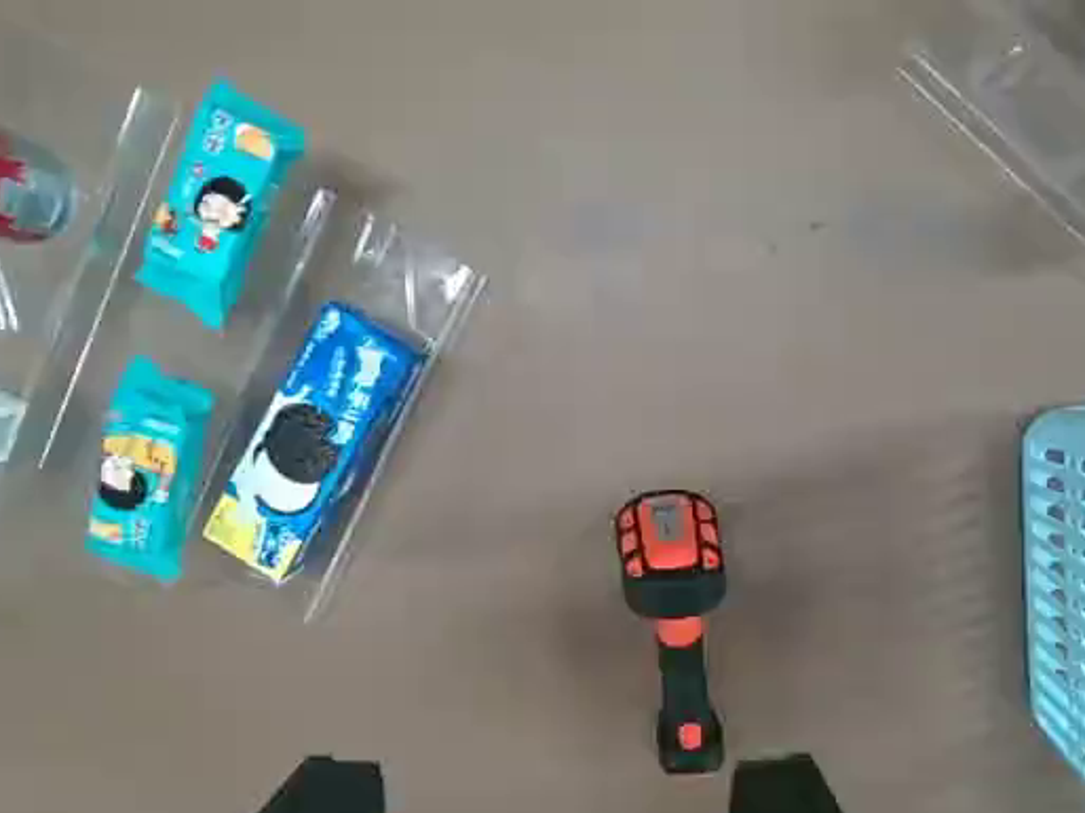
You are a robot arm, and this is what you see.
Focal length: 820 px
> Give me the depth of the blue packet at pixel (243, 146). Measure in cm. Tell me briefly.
Maybe 44.4cm.
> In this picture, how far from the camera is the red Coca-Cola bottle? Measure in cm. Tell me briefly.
Somewhere near 38.2cm.
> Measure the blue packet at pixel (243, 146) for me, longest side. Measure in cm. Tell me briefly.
About 12.0cm.
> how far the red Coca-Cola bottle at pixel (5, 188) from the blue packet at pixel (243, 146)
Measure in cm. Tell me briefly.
Estimated: 11.5cm.
